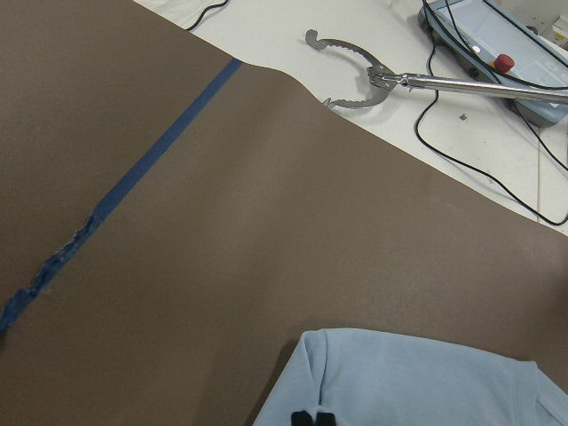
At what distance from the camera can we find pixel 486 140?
608 mm

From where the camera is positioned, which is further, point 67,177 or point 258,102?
point 258,102

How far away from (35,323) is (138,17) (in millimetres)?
271

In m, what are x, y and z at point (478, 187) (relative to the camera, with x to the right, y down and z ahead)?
(0.258, -0.037, 0.548)

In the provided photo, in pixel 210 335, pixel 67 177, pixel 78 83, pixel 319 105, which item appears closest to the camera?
pixel 210 335

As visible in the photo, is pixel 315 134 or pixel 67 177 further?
pixel 315 134

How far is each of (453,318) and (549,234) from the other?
6.09 inches

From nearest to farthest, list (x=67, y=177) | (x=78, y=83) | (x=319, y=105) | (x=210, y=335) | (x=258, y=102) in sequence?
(x=210, y=335), (x=67, y=177), (x=78, y=83), (x=258, y=102), (x=319, y=105)

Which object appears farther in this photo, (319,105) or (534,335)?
(319,105)

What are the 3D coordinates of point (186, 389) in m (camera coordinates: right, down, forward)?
(-0.052, 0.093, 0.220)

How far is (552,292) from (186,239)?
0.979 feet

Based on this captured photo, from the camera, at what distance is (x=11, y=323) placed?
211 millimetres

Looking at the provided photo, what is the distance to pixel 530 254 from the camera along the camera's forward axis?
355 millimetres

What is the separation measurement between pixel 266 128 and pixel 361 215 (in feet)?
0.34

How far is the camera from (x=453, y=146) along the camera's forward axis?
1.893 feet

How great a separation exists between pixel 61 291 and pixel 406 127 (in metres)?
0.48

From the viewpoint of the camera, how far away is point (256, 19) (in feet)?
1.92

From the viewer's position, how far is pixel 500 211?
37.3 centimetres

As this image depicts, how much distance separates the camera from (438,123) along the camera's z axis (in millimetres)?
594

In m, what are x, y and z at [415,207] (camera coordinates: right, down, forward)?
(0.109, -0.007, 0.343)

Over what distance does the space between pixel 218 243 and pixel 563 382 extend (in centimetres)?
26.7

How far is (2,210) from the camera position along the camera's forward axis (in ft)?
0.78

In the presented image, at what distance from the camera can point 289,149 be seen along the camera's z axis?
0.33 meters
